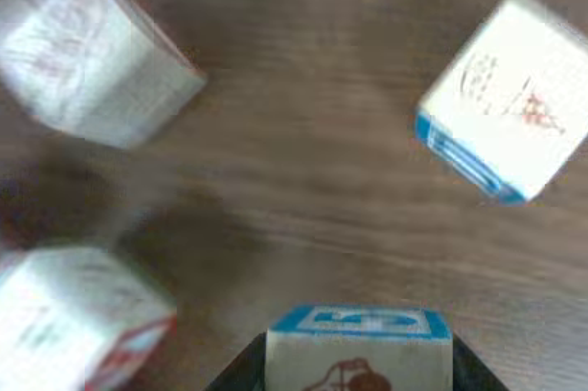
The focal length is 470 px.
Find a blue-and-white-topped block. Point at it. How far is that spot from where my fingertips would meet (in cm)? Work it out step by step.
Where the fingertips would meet: pixel (355, 359), depth ≈ 9.5 cm
Blue-and-white-topped block: pixel (528, 88), depth ≈ 9.7 cm
Ahead = object depth − fingertip depth = 9.7 − 9.5 = 0.2 cm
Right of the fingertips ≈ 3.6 cm
Down from the fingertips ≈ -5.6 cm
Distance = √(ahead² + right² + down²) = √(0.2² + 3.6² + (-5.6)²) = 6.7 cm
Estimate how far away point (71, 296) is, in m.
0.106
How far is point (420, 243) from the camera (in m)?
0.129
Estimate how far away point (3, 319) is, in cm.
10.6
